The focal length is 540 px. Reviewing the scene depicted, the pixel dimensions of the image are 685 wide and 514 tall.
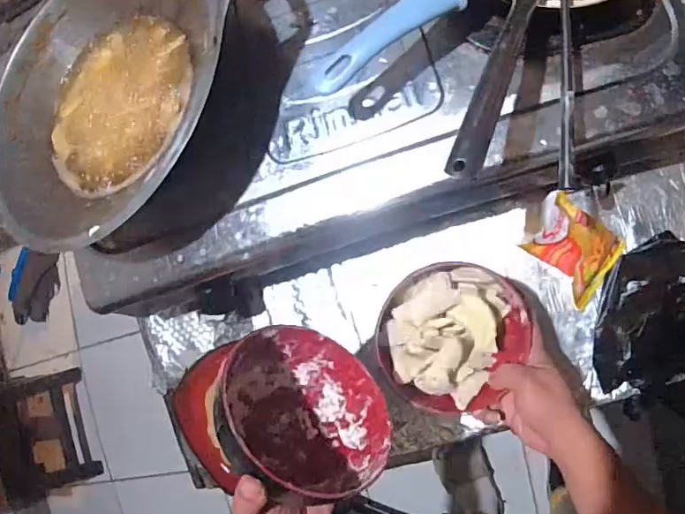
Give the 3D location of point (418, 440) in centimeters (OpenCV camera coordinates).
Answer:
(9.1, 22.7, 64.3)

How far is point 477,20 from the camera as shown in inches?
19.03

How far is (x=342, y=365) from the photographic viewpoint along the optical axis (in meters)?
0.458

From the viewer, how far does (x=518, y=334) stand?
0.495m

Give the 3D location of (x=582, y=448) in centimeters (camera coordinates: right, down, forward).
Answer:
(20.1, 16.3, 40.8)

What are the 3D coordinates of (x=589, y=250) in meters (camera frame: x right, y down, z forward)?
(0.270, -0.011, 0.555)

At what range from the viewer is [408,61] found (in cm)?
49.6

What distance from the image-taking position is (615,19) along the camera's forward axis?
44.1cm

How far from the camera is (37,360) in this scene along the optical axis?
152.7 centimetres

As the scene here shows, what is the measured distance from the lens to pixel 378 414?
429 millimetres

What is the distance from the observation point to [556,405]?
435 millimetres

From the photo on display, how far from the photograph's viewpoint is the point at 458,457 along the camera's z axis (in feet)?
3.621
